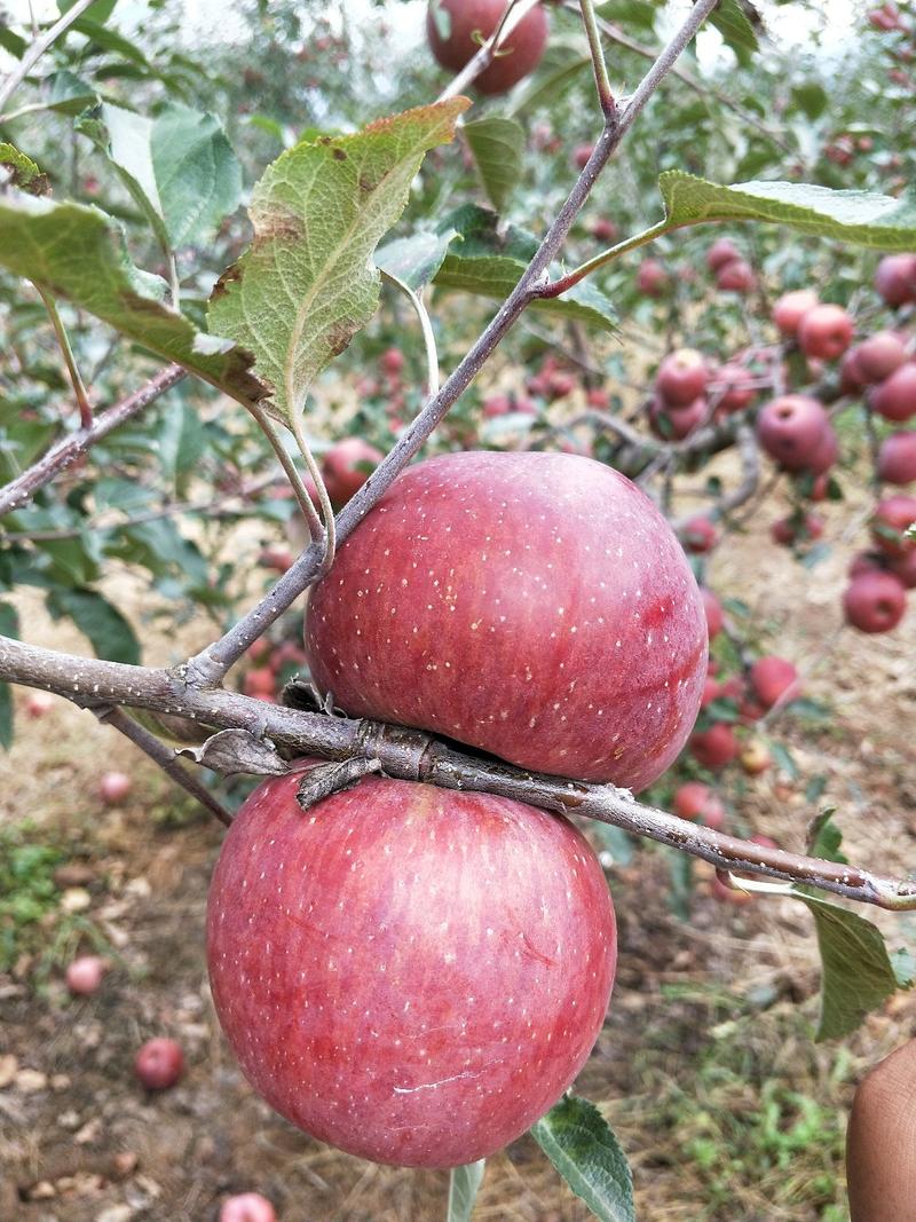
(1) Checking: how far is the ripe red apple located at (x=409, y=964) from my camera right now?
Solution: 25.8cm.
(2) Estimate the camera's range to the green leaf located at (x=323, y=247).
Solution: 24.1cm.
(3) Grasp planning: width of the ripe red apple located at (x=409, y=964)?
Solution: 8.5cm.
